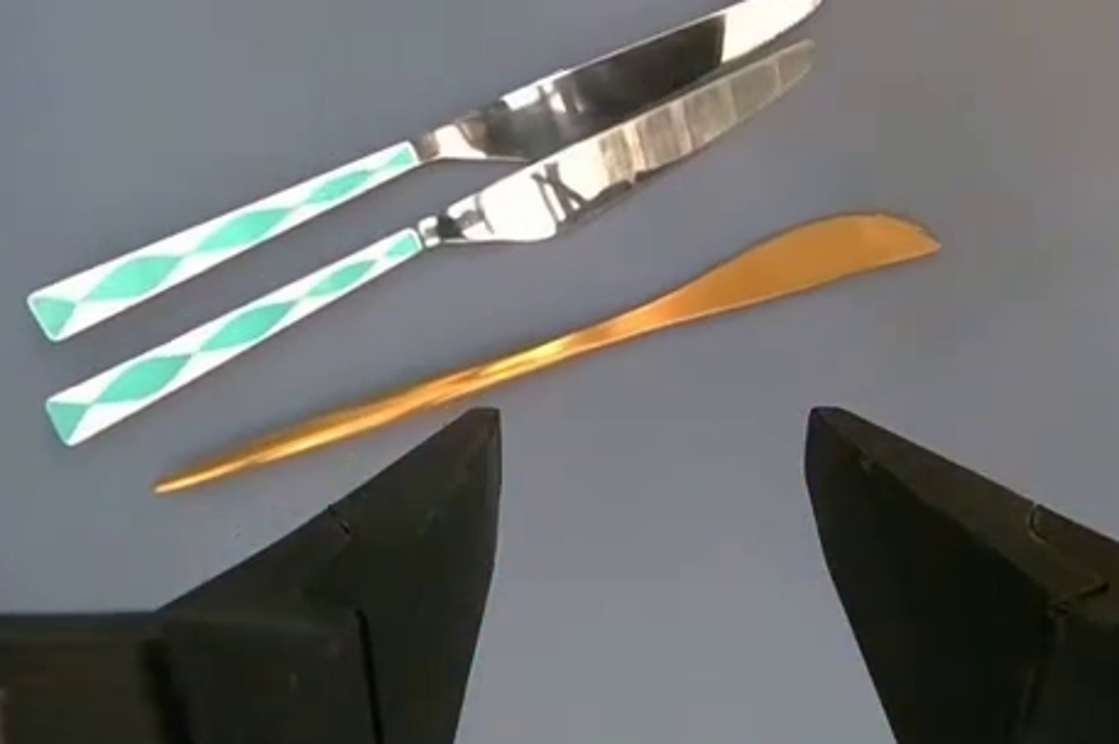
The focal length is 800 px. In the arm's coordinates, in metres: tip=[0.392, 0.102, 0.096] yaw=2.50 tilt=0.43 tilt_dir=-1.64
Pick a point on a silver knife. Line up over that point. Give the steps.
Silver knife: pixel (544, 197)
Spot straight below the gripper: (731, 384)
Error right in the picture ≈ -0.047 m
Error up in the picture ≈ 0.048 m
Picture right, in the arm's axes = (cos(yaw), sin(yaw)) = (cos(2.50), sin(2.50)) = (-0.801, 0.598)
Picture up, in the arm's axes = (-sin(yaw), cos(yaw)) = (-0.598, -0.801)
Move = error right × picture right + error up × picture up = -0.047 × (-0.801, 0.598) + 0.048 × (-0.598, -0.801) = (0.009, -0.067) m
Target = tip + move = (0.392, 0.102) + (0.009, -0.067) = (0.401, 0.035) m
Distance to move = √(0.009² + (-0.067)²) = 0.068 m
Already lined up (within 0.02 m)? 0.068 ≥ 0.02, so no
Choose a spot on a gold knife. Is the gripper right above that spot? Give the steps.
Gold knife: pixel (843, 245)
Spot straight below the gripper: (731, 384)
Error right in the picture ≈ 0.027 m
Error up in the picture ≈ 0.034 m
Picture right, in the arm's axes = (cos(yaw), sin(yaw)) = (cos(2.50), sin(2.50)) = (-0.801, 0.598)
Picture up, in the arm's axes = (-sin(yaw), cos(yaw)) = (-0.598, -0.801)
Move = error right × picture right + error up × picture up = 0.027 × (-0.801, 0.598) + 0.034 × (-0.598, -0.801) = (-0.042, -0.011) m
Target = tip + move = (0.392, 0.102) + (-0.042, -0.011) = (0.350, 0.091) m
Distance to move = √((-0.042)² + (-0.011)²) = 0.043 m
Lined up (within 0.02 m)? 0.043 ≥ 0.02, so no
